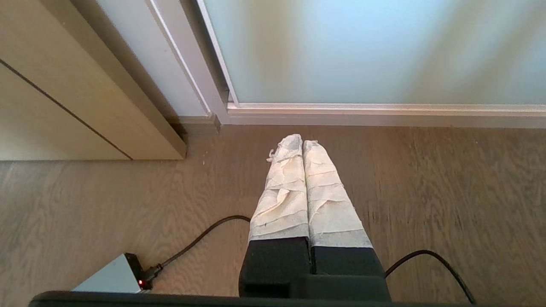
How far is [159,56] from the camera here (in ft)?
1.879

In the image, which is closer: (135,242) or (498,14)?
(498,14)

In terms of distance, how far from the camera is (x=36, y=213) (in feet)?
2.525

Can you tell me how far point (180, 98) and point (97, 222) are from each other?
40.7 cm

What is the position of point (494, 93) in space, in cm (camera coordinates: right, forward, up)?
(55.1, 68.8, 15.9)

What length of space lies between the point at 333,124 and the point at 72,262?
0.796 m

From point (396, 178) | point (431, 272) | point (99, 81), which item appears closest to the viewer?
point (99, 81)

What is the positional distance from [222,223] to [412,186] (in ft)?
1.669

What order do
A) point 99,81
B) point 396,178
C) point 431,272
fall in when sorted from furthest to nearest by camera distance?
1. point 396,178
2. point 431,272
3. point 99,81

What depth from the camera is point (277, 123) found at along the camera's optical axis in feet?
2.753

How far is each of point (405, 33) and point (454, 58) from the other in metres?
0.145

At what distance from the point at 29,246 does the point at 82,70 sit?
57.8cm

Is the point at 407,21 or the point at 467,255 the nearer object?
the point at 407,21

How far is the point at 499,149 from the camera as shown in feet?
2.501

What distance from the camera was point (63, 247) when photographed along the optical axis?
723mm

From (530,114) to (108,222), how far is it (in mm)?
1169

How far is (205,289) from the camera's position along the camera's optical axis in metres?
0.658

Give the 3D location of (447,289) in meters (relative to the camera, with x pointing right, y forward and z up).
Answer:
(0.395, 0.628, -0.301)

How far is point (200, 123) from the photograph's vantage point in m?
0.802

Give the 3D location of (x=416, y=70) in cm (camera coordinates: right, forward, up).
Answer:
(32.6, 63.1, 19.8)

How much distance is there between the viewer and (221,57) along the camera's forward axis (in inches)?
24.27

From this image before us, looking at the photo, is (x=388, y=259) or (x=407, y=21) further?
(x=388, y=259)

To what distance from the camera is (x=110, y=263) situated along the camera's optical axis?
64.7cm
